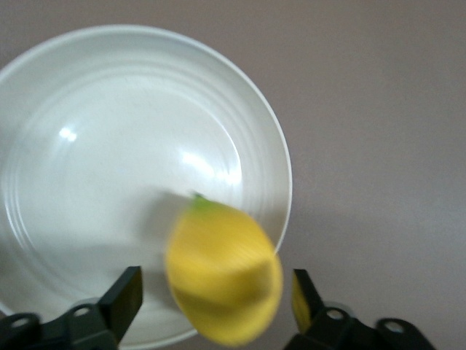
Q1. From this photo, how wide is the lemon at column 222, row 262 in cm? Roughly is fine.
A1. The true width of the lemon at column 222, row 262 is 7 cm.

